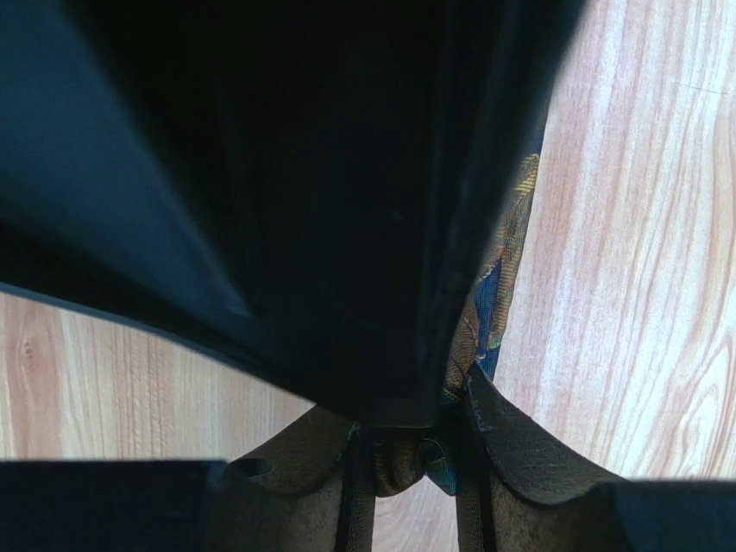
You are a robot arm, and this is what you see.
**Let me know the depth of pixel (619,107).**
about 140 mm

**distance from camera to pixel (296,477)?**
about 69 mm

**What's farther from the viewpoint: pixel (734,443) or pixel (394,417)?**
pixel (734,443)

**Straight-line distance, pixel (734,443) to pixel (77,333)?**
about 192 mm

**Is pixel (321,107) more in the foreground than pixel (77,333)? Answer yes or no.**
yes

